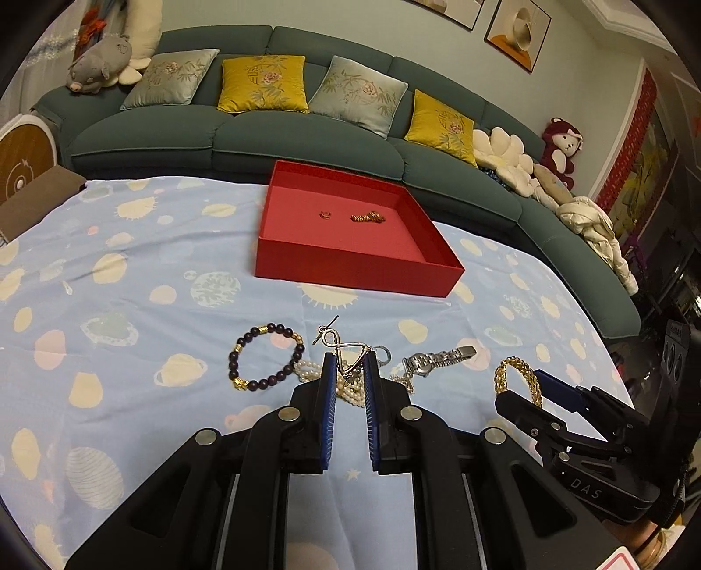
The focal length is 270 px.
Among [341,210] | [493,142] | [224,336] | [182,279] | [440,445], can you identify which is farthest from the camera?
[493,142]

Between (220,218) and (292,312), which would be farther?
(220,218)

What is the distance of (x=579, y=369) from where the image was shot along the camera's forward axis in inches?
13.05

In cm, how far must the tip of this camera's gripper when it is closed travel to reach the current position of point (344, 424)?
8.7

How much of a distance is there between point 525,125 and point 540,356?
2159mm

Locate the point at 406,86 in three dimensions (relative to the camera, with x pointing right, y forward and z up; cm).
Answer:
(29.0, 111.5, 111.3)

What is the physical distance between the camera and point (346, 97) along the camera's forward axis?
3.402 ft

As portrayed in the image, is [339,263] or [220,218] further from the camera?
[220,218]

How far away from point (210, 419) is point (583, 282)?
1.217m

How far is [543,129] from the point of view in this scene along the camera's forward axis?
152.7cm

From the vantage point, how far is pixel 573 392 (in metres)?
0.152

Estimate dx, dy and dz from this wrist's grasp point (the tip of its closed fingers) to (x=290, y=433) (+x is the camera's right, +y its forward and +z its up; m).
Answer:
(-0.017, -0.061, -0.005)

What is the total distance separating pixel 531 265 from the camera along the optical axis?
1.842 feet

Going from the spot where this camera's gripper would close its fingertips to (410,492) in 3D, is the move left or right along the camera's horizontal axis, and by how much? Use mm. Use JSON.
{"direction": "right", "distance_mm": 44}

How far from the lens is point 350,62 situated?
101.6cm

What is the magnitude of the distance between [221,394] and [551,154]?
249.2cm

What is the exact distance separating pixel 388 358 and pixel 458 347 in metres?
0.093

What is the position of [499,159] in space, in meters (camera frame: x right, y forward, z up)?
(0.886, 1.316, 0.813)

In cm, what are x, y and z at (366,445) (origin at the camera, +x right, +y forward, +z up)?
(1.1, 18.2, -11.3)

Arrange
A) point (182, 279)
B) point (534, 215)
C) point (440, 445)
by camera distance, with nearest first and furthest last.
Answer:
point (440, 445), point (182, 279), point (534, 215)

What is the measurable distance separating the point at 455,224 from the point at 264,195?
98.3 cm

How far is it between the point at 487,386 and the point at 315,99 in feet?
4.437

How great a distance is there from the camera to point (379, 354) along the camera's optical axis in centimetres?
24.9

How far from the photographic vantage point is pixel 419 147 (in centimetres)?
111.1

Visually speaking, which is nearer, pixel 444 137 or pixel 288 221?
pixel 288 221

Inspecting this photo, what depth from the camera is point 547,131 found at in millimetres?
1494

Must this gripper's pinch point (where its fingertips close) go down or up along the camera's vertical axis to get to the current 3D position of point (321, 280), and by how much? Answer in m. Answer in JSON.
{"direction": "up", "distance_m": 0.050}
